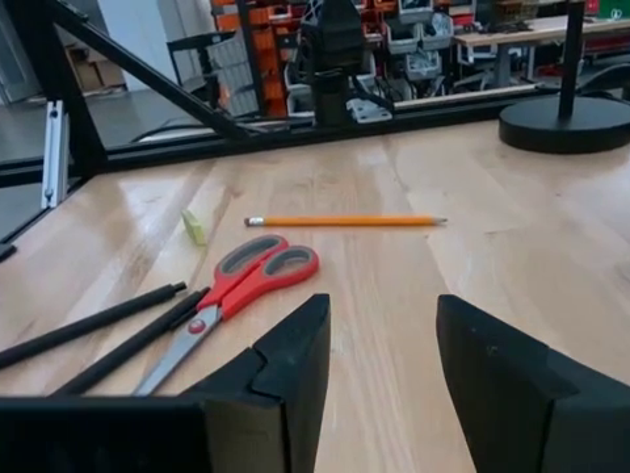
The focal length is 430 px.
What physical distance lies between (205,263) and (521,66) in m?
4.419

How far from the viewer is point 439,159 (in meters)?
0.492

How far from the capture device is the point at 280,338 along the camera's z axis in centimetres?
7.8

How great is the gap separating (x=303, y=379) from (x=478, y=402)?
3.5 centimetres

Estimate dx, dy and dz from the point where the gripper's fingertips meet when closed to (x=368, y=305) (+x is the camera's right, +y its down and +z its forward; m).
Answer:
(0.018, 0.027, 0.174)

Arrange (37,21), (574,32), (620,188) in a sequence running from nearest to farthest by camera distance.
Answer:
(620,188)
(574,32)
(37,21)

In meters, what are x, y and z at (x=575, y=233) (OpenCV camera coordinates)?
(0.202, -0.003, 0.315)

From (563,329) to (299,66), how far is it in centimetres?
48.6

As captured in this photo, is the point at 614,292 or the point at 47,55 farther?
the point at 47,55

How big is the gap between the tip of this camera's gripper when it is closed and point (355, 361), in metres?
0.142

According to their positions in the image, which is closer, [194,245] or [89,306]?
[89,306]

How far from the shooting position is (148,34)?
15.329ft

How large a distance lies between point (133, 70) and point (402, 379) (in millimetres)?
535

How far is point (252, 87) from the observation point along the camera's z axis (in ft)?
7.986

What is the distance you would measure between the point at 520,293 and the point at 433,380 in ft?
0.305

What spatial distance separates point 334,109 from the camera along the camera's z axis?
607 millimetres

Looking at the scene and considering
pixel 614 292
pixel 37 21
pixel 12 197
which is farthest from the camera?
pixel 12 197

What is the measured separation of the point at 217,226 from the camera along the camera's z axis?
0.425m

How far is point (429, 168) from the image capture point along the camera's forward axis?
1.550 ft

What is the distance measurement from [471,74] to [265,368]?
12.645ft

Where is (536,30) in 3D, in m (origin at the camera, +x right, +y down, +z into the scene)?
(1.052, -0.978, 1.949)

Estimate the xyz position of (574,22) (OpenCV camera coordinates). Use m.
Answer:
(0.282, -0.232, 0.443)

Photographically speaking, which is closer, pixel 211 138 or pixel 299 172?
pixel 299 172

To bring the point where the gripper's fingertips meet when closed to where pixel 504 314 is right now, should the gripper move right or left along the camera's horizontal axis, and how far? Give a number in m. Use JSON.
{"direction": "right", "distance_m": 0.099}

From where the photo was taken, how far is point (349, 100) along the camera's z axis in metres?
0.617

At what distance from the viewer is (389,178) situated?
0.467 m

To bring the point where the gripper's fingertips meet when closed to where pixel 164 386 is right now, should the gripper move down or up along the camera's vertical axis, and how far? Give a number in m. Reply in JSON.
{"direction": "down", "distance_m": 0.067}
